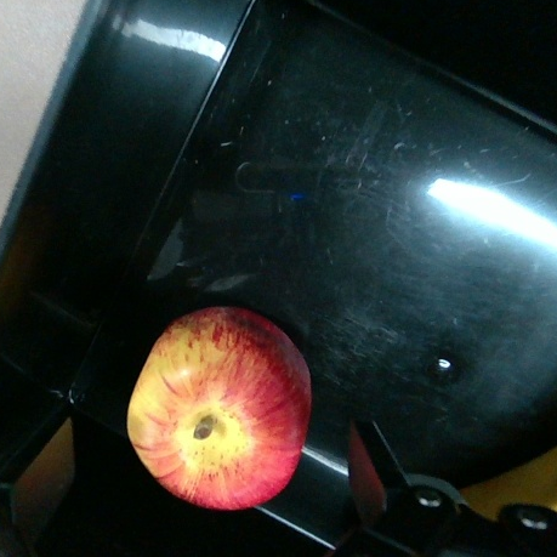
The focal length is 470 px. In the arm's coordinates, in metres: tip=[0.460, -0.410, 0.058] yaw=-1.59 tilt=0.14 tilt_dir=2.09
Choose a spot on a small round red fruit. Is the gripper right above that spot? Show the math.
Small round red fruit: at (221, 398)
Spot straight below the gripper: (211, 448)
Gap right in the picture ~ 0.006 m
Gap up in the picture ~ 0.021 m
Picture right, in the arm's axes = (cos(yaw), sin(yaw)) = (cos(-1.59), sin(-1.59)) = (-0.019, -1.000)
Picture up, in the arm's axes = (-sin(yaw), cos(yaw)) = (1.000, -0.019)
Move = gap right * picture right + gap up * picture up = 0.006 * (-0.019, -1.000) + 0.021 * (1.000, -0.019) = (0.021, -0.006) m
New position = tip + move = (0.460, -0.410) + (0.021, -0.006) = (0.481, -0.416) m
Length of the move = sqrt(0.021**2 + (-0.006)**2) = 0.022 m
Lined up (within 0.02 m)? 0.022 >= 0.02, so no
